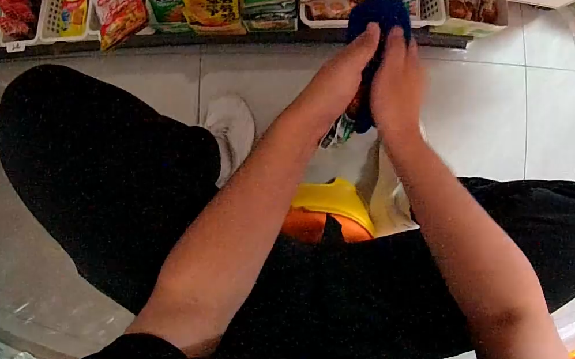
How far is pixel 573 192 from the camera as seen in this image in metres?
0.318

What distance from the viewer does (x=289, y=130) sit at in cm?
32.9

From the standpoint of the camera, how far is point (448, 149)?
731mm

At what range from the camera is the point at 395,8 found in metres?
0.329

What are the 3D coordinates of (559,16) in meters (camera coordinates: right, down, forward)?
(0.743, -0.409, 0.678)

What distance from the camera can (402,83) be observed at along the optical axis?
1.062 feet

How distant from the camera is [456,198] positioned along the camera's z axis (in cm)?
31.4

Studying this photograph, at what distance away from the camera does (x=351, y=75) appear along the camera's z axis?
322mm

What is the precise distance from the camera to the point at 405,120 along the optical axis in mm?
327

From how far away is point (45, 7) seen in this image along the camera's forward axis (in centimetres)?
51.4
